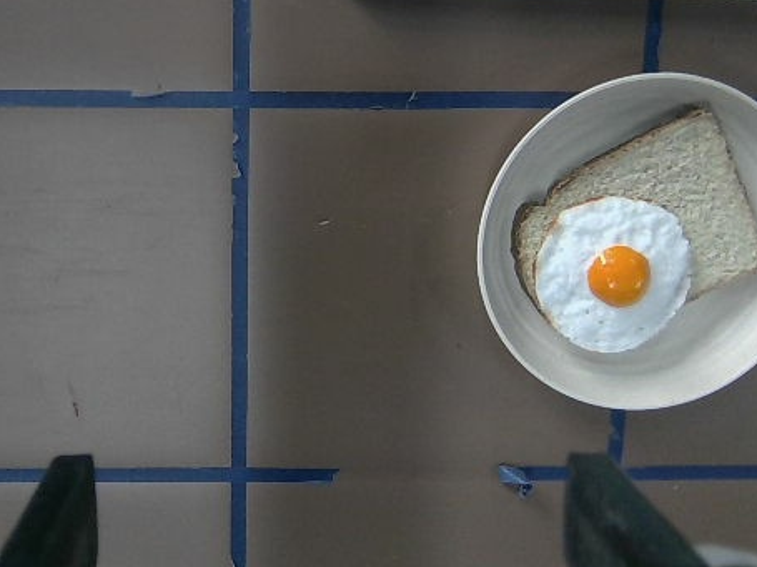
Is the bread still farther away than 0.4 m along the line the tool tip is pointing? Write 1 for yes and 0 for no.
0
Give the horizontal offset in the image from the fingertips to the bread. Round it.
Something like 0.22 m right.
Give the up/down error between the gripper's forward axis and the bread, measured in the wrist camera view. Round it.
Approximately 0.04 m up.
